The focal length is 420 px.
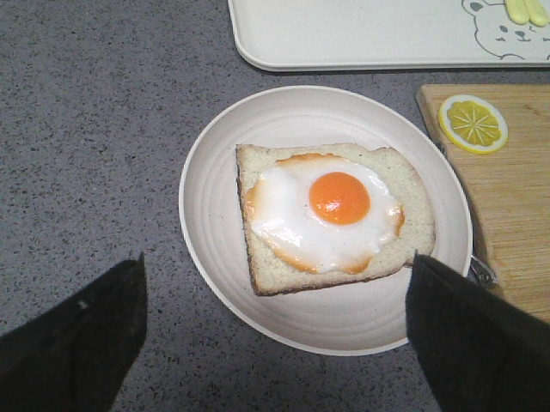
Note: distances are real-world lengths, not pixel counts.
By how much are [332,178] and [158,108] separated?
0.15m

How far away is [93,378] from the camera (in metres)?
0.08

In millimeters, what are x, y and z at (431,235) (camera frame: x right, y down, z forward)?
(108, 34, 293)

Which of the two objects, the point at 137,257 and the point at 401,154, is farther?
the point at 401,154

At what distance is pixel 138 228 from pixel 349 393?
0.550 ft

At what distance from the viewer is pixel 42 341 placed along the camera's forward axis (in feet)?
0.23

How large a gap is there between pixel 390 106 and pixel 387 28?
0.10 meters

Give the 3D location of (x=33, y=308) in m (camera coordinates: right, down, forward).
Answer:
(-0.141, 0.071, 0.247)

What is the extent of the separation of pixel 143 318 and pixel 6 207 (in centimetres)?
22.5

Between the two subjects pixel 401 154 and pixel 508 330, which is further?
pixel 401 154

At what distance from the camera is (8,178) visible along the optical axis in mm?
284

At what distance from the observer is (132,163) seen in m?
0.30

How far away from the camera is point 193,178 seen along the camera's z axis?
285 millimetres

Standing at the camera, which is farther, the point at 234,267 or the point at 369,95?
the point at 369,95

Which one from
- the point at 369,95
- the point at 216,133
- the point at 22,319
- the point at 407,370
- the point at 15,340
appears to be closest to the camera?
the point at 15,340

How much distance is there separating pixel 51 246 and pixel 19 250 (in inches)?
0.71

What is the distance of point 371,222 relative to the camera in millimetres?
284

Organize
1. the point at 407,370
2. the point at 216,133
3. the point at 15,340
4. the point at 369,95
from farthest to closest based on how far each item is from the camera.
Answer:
the point at 369,95, the point at 216,133, the point at 407,370, the point at 15,340

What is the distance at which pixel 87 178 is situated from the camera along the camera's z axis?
29.3 centimetres

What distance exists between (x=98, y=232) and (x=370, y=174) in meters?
0.19

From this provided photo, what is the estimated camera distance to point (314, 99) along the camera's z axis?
13.27 inches

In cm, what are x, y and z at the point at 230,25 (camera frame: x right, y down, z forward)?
(-4.2, -15.0, 39.2)

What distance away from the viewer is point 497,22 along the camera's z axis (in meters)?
0.46
